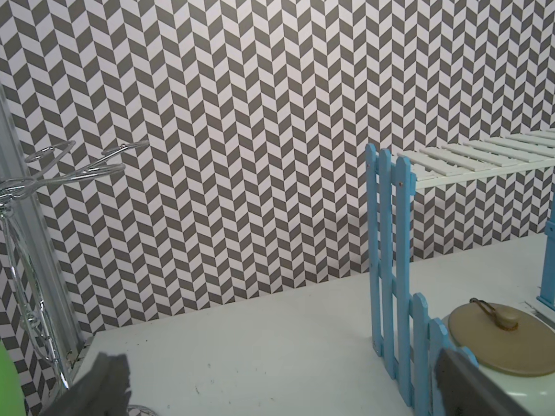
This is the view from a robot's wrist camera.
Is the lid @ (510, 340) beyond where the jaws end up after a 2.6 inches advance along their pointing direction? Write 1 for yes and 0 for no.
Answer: 1
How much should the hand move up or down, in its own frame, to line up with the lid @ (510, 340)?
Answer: down 7.6 inches
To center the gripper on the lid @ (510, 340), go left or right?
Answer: right
